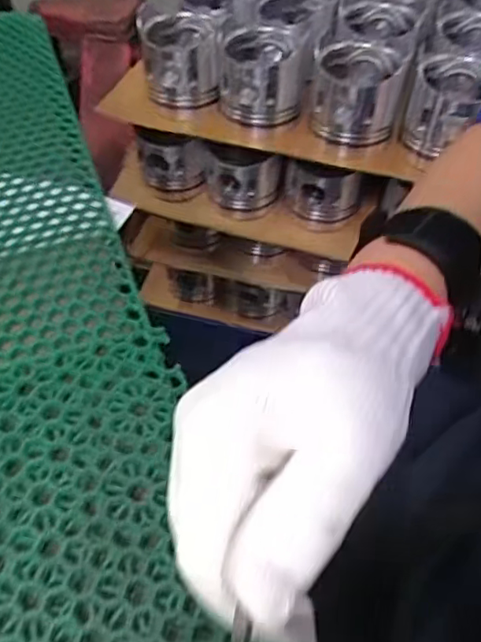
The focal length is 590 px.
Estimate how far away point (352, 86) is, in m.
0.650
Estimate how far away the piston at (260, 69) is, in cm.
71.2
